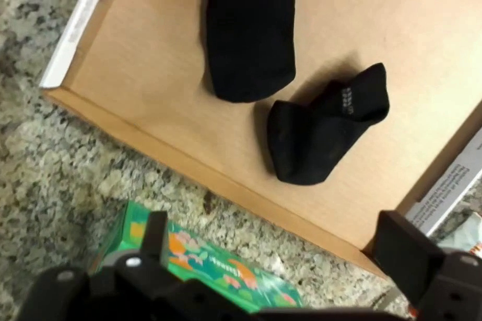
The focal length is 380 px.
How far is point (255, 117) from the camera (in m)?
0.380
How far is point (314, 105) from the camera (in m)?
0.368
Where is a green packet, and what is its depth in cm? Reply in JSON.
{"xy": [255, 288], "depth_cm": 38.7}
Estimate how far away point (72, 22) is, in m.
0.309
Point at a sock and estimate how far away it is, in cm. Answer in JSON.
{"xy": [248, 24], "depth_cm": 33.0}
